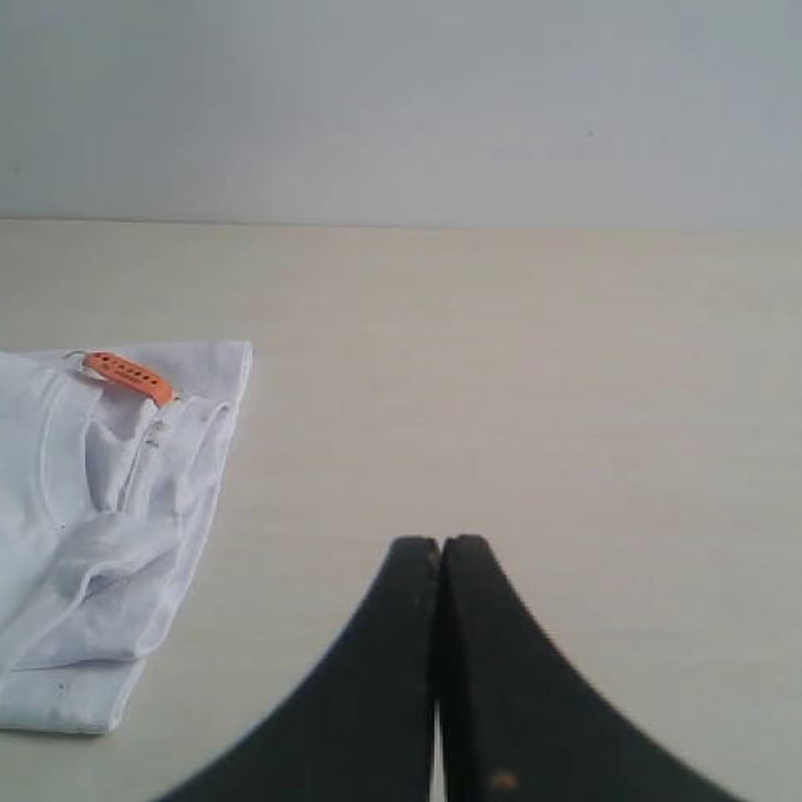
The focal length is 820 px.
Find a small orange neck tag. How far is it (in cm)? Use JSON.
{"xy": [122, 371], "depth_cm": 42.8}
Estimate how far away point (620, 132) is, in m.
0.615
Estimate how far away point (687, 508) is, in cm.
39.9
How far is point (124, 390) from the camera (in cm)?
42.7
